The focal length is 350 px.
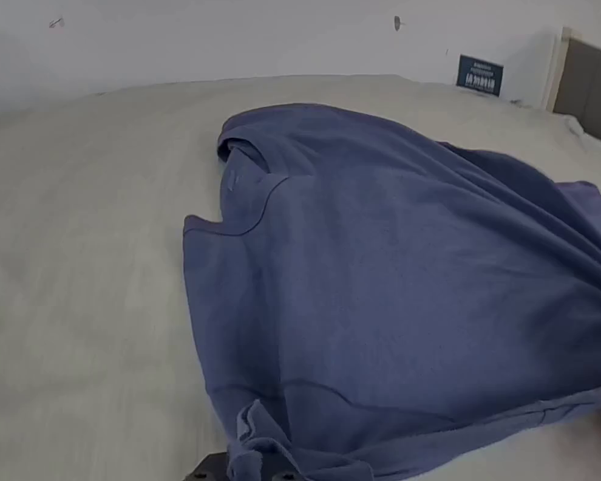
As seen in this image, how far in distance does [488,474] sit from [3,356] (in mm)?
324

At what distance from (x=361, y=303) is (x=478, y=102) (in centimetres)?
84.4

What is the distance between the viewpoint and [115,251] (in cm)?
26.3

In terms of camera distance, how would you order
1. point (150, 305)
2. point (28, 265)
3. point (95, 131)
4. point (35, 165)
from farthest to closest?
1. point (95, 131)
2. point (35, 165)
3. point (28, 265)
4. point (150, 305)

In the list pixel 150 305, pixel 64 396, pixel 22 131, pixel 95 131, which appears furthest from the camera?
pixel 22 131

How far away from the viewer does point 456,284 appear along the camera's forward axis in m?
0.25

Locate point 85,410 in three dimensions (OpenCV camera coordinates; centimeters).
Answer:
(-12.3, 9.5, 15.4)

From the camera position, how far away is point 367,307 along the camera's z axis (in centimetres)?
22.1

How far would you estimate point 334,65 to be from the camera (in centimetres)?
95.7

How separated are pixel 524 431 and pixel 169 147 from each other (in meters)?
0.47

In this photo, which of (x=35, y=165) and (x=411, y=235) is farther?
(x=35, y=165)

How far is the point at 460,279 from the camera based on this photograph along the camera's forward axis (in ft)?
0.83

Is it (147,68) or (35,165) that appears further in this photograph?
(147,68)

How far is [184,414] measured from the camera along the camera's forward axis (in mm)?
162

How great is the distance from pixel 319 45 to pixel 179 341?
967 millimetres

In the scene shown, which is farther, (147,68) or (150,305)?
(147,68)

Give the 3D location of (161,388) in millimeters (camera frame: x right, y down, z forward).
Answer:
(-79, 84, 172)

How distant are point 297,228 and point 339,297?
6.7cm

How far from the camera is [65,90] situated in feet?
2.82

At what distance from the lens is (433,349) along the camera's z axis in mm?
207

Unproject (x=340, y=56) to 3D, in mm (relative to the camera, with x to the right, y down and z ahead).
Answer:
(131, -545, 943)

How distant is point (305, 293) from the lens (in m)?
0.22

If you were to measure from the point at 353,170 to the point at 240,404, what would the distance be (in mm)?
247
